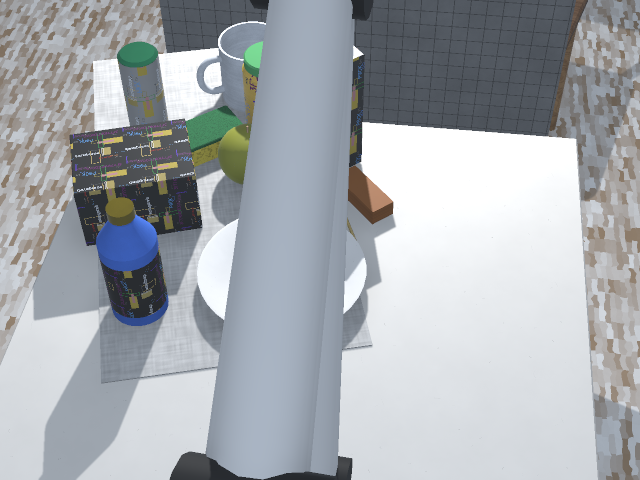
Please report the distance between the lens and the box at 136,175. Answer in feet. A rough figure will do.
=> about 4 feet
How distant is point 577,19 from the can at 142,83, in feet? A rough figure will do.
=> about 5 feet
Which is further into the scene, the bottle at 132,265 or the can at 142,83?
=> the can
